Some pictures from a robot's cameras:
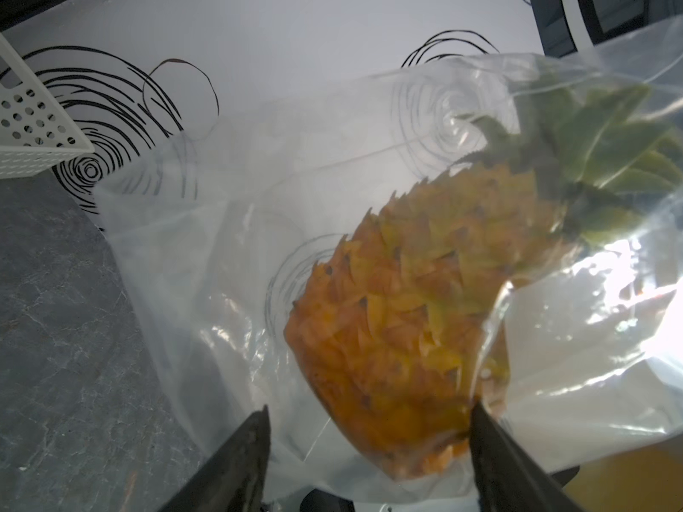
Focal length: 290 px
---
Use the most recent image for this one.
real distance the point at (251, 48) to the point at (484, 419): 634 mm
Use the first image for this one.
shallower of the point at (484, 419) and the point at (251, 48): The point at (484, 419)
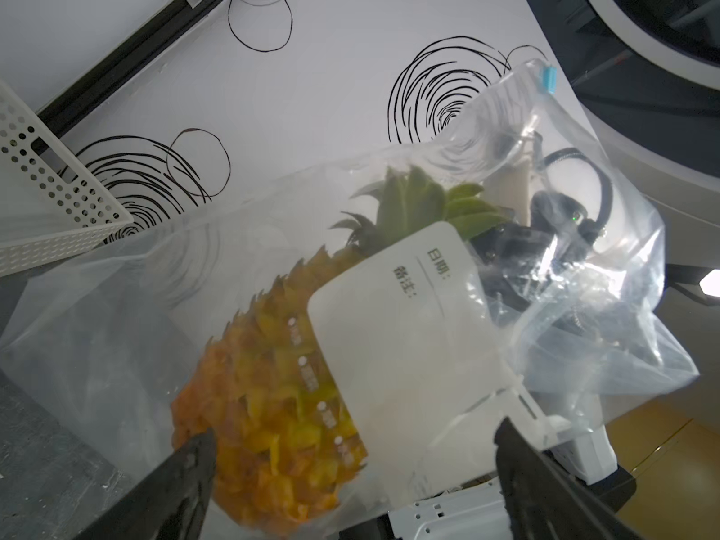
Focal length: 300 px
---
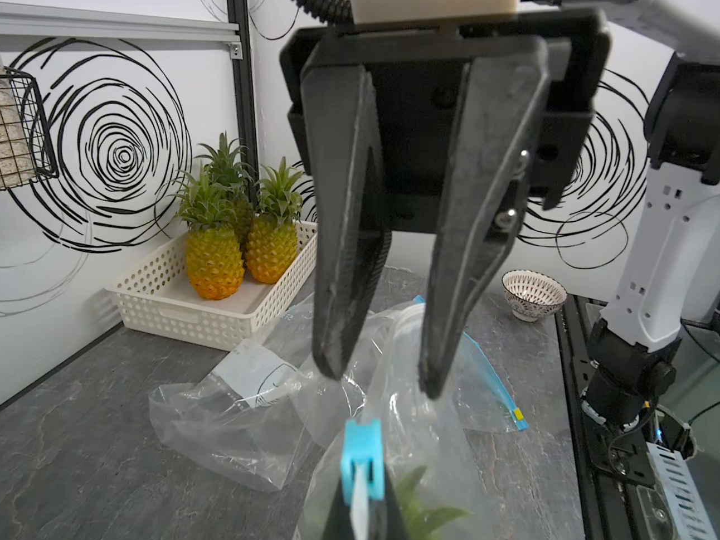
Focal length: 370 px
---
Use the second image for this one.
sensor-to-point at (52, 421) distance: 282 mm
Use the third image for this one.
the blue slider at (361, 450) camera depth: 84 mm
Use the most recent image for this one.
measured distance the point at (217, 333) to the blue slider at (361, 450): 540 mm
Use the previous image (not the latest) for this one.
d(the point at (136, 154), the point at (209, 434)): 659 mm
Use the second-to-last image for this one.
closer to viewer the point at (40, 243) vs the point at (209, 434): The point at (209, 434)
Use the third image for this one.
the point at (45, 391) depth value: 514 mm
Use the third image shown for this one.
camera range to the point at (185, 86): 702 mm
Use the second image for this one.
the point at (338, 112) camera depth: 614 mm
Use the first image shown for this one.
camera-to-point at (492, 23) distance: 592 mm
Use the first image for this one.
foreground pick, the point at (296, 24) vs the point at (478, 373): The point at (478, 373)
